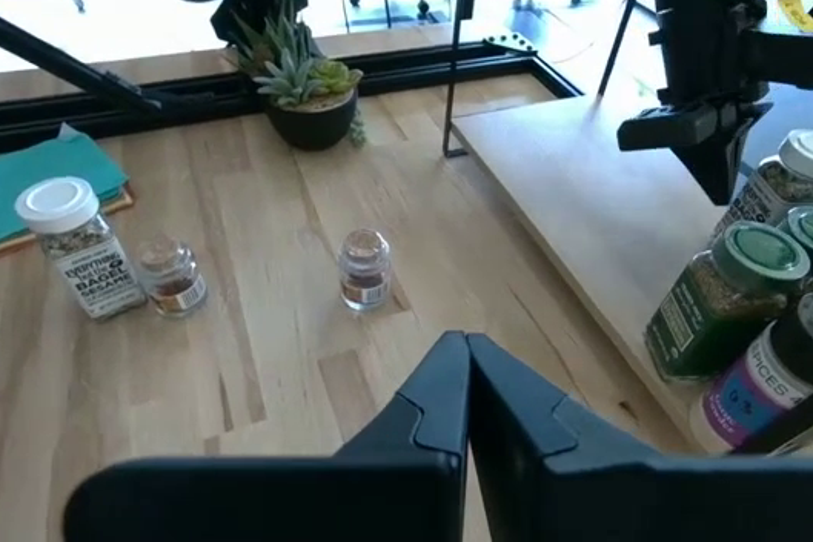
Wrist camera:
- In an upside-down mirrored copy of this picture, flipped only top to bottom, which half holds the green lid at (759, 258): left or right?
- right
- Which side of the white-lidded jar at (57, 206), left or right in the camera view, faces away from the green lid?
- left
- Suppose a robot labels objects in order along a horizontal pass, and the green-lidded jar at (736, 281) gets an earlier label than the white-lidded jar at (57, 206). Did it start at the left or right?
- right
- Would the green-lidded jar at (736, 281) survive a crop that discards the right half of the image?
- no
